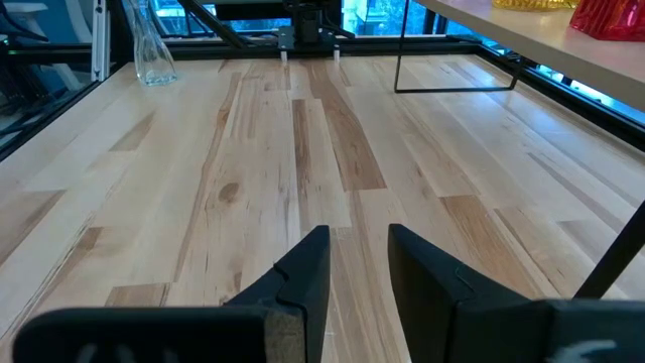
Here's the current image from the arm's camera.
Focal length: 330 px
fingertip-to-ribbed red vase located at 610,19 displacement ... right: 171 mm, up: 80 mm, forward: 138 mm
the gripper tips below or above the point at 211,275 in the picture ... above
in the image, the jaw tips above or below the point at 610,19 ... below
